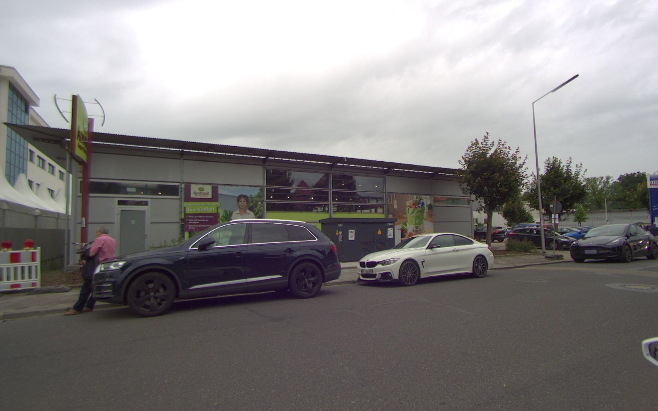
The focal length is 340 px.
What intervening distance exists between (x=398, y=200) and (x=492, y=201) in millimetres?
5399

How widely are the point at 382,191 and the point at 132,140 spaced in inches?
513

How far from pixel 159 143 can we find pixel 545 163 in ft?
87.5

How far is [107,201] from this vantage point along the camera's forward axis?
44.6 ft

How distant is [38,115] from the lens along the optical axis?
4185 cm

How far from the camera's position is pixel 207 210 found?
50.3ft

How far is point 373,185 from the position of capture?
23834mm

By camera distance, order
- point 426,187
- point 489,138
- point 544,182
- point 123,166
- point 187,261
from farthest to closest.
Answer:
point 544,182 > point 426,187 > point 489,138 > point 123,166 > point 187,261

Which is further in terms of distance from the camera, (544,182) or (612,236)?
(544,182)

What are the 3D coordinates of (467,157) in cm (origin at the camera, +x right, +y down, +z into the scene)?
(784, -282, 1943)

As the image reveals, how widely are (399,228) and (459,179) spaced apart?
14.9 feet

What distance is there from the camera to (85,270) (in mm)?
6548

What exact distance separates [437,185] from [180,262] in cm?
1922

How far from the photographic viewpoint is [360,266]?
939 cm

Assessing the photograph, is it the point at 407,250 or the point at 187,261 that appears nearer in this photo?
the point at 187,261

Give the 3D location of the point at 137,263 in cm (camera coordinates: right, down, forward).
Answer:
(-341, 94, 592)

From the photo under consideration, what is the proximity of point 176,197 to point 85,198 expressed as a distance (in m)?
3.26

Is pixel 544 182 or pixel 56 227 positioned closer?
pixel 56 227

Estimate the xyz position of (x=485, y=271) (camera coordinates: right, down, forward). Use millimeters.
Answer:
(5015, 1988, 10989)

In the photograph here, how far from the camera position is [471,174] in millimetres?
19621

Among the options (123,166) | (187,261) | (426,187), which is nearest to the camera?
(187,261)

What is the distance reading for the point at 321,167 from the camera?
59.8 feet

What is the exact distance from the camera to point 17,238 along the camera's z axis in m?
15.8
